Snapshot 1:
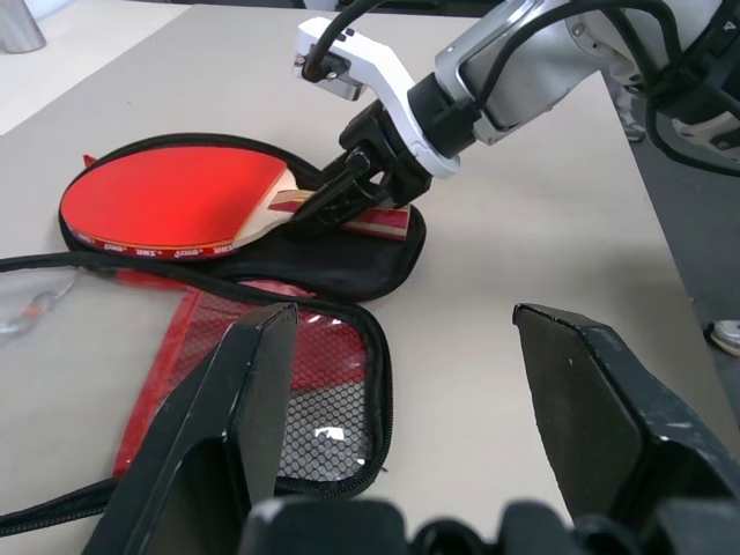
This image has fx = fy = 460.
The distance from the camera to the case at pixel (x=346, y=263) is 306 mm.
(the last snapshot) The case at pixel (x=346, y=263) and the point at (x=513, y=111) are 138 mm apart.
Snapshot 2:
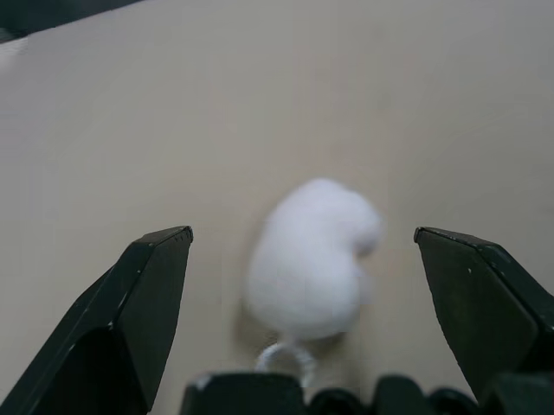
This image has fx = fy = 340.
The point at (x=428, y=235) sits 98 mm from the camera.
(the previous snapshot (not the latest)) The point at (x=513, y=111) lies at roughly 248 mm from the camera.
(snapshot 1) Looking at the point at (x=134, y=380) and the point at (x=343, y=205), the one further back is the point at (x=343, y=205).
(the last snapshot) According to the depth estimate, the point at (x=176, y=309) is 85 mm from the camera.
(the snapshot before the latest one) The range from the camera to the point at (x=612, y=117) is 448 mm.
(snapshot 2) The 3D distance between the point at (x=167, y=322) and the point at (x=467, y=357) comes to 68 mm.
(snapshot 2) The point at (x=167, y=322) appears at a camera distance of 78 mm.
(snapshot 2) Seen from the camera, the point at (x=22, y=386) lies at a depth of 54 mm.
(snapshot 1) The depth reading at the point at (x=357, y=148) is 273 mm.
